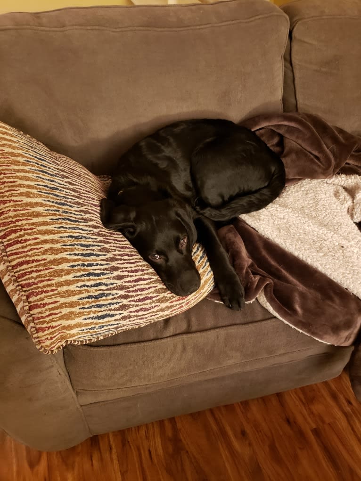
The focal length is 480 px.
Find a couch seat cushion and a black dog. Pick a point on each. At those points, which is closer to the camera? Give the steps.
Couch seat cushion: at (186, 351), depth ≈ 114.7 cm
Black dog: at (192, 198), depth ≈ 145.9 cm
Compare the depths: 114.7 < 145.9
Answer: couch seat cushion
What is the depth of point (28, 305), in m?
0.979
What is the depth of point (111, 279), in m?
1.052
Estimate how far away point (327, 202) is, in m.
1.390
